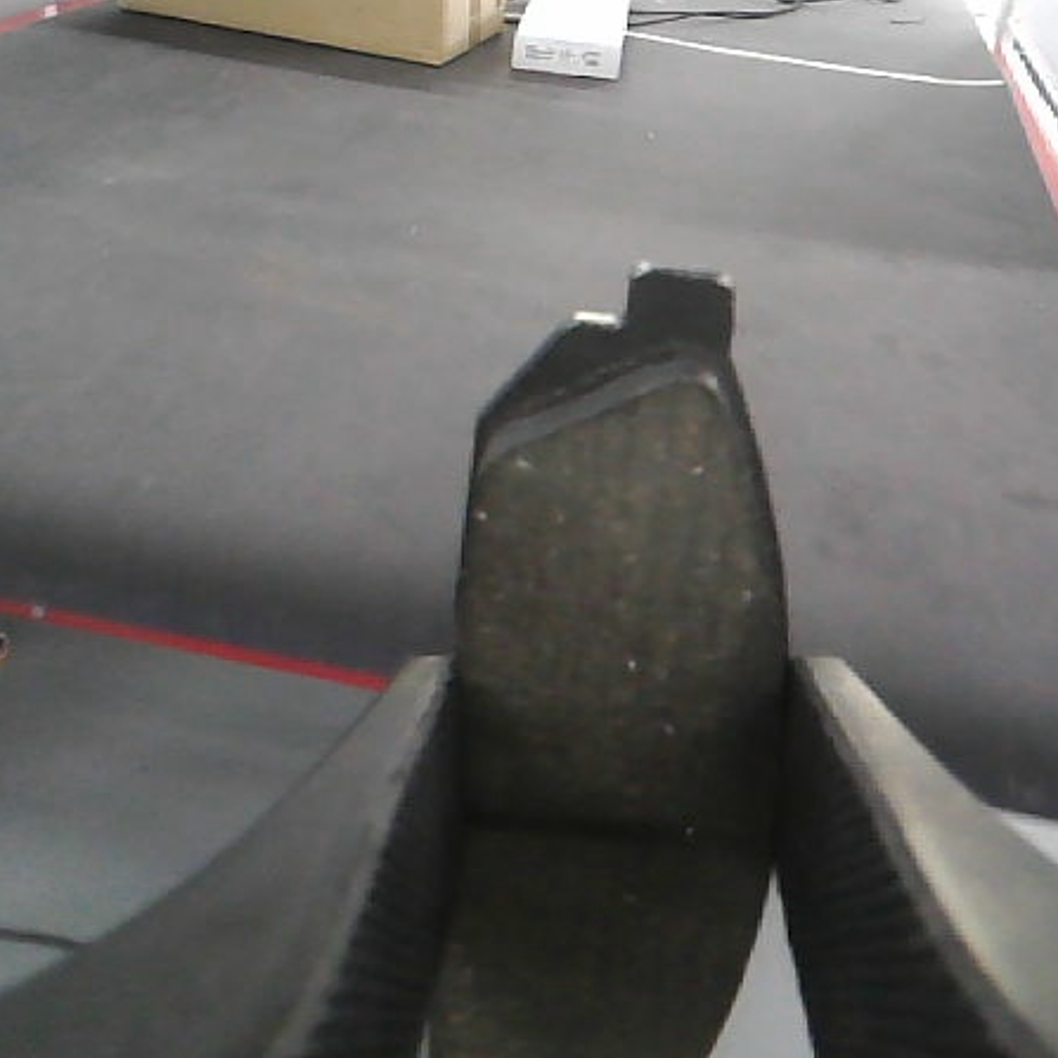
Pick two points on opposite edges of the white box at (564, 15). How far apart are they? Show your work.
Real size ≈ 13.7 cm
Edges: (525, 10), (626, 23)
Size in the image = √((626 - 525)² + (23 - 10)²) = 102 px
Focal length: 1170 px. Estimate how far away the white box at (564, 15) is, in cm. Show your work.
Distance = focal length · real size / size in the image = 1170 · 13.7 / 102 = 157.1 cm
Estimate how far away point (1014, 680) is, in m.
0.602
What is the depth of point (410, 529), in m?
0.654
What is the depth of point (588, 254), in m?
1.007
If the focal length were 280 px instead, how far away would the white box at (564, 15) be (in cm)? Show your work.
Distance = focal length · real size / size in the image = 280 · 13.7 / 102 = 37.6 cm
